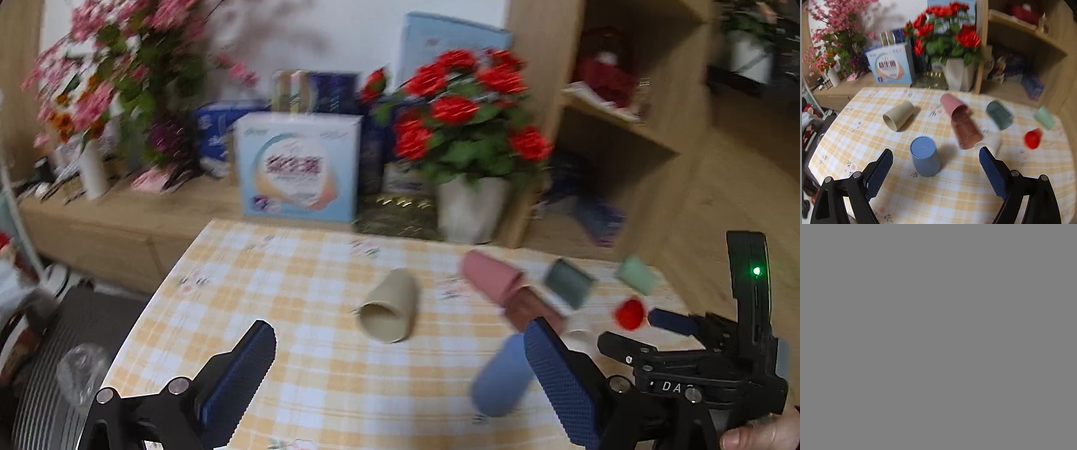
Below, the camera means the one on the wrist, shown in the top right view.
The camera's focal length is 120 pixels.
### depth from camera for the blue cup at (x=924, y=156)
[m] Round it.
roughly 0.21m

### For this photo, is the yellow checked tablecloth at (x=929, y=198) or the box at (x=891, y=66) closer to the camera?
the yellow checked tablecloth

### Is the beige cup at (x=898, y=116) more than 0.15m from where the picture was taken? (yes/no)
yes

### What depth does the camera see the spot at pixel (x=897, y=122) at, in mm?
roughly 347mm

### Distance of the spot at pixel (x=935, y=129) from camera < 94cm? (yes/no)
yes

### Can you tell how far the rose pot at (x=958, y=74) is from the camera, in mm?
roughly 479mm

